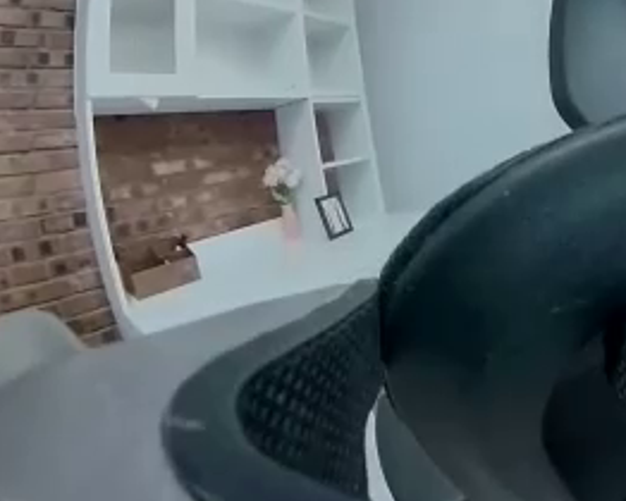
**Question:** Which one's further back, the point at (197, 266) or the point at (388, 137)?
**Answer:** the point at (388, 137)

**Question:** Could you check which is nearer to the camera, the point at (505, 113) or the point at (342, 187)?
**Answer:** the point at (505, 113)

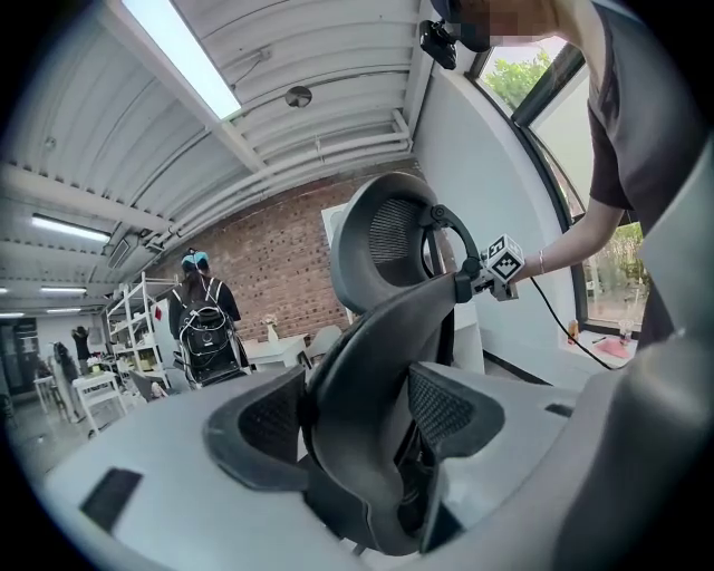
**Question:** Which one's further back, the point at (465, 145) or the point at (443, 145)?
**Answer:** the point at (443, 145)

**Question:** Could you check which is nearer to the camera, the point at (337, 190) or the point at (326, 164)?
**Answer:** the point at (326, 164)

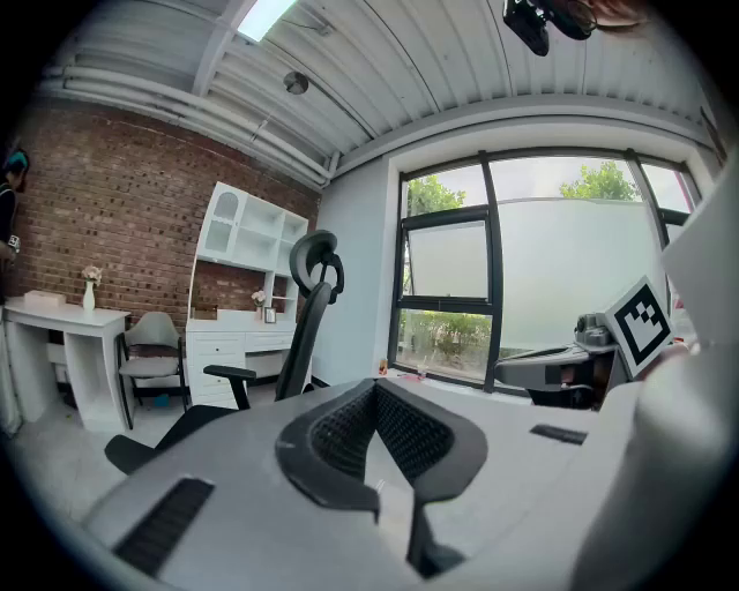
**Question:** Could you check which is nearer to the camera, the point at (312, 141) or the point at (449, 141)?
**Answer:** the point at (449, 141)

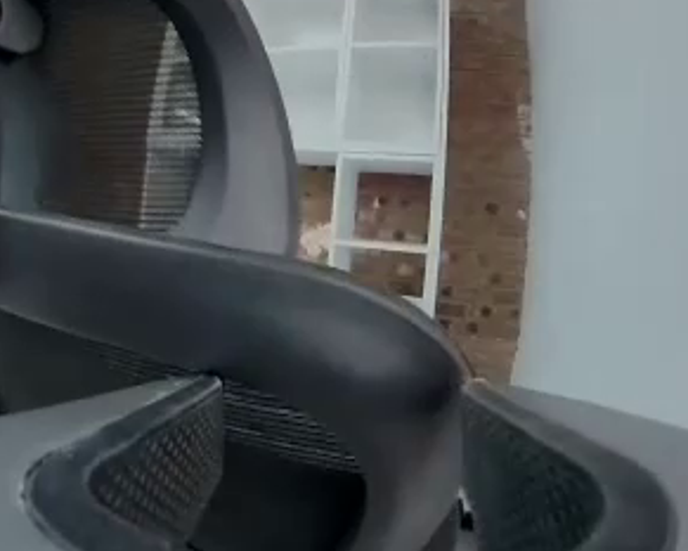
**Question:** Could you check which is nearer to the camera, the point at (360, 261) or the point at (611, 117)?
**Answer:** the point at (611, 117)

